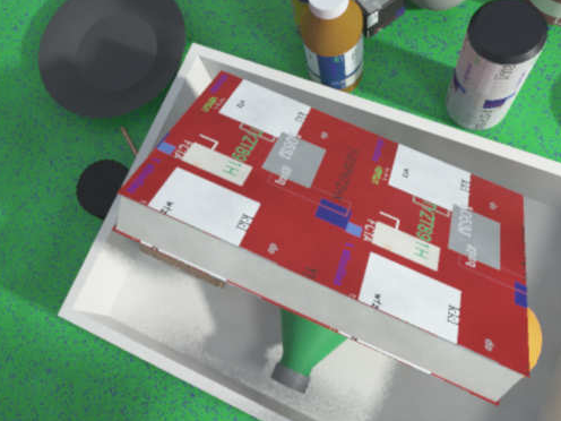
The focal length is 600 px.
> Can you tell me which is farther away, the book at (342, 232) or the bottle at (333, 35)?
the bottle
> The can at (494, 61) is how far from the camera?
about 42.7 cm
> Give me the range from the camera to pixel (200, 379).
about 45.7 cm
> Can you tell how far pixel (481, 121) is from the camera?
about 52.7 cm
> which is deeper pixel (334, 208) or pixel (222, 307)
pixel (222, 307)
> How far away does pixel (299, 317) sit from the point where this was shot?
about 47.0 cm
> How far off is pixel (279, 412) from whoever took this picture?
about 45.6 cm
